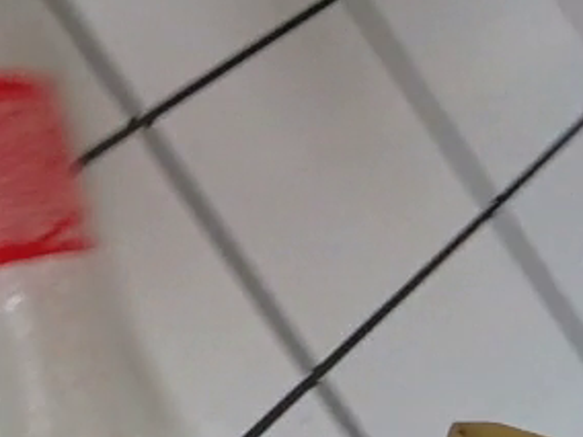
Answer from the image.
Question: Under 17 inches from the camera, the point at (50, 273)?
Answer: yes

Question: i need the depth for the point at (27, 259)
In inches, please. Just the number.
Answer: 7.0

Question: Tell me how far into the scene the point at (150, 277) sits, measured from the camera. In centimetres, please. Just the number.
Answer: 24.9

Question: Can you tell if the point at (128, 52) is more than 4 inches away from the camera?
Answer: yes

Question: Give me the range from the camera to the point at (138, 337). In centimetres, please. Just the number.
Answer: 24.4

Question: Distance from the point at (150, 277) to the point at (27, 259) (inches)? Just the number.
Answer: 2.9

